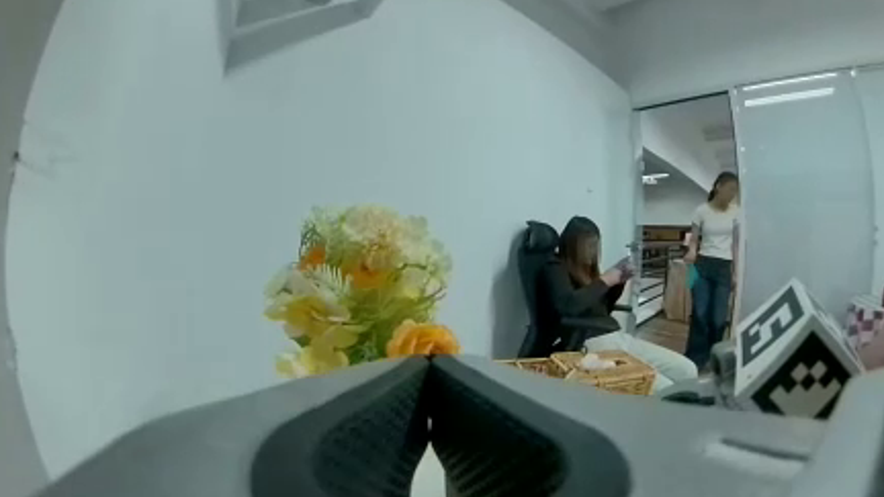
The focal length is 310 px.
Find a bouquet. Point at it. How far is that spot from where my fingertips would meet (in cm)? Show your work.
Where the fingertips would meet: at (451, 350), depth ≈ 11.0 cm
Bouquet: at (361, 293), depth ≈ 20.6 cm
Ahead = object depth − fingertip depth = 20.6 − 11.0 = 9.6 cm
Right of the fingertips ≈ -5.5 cm
Down from the fingertips ≈ 0.5 cm
Straight-line distance = √(ahead² + right² + down²) = √(9.6² + (-5.5)² + 0.5²) = 11.1 cm
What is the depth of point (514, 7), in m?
1.809
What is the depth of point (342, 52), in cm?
117.3
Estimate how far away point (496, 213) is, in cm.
162.1
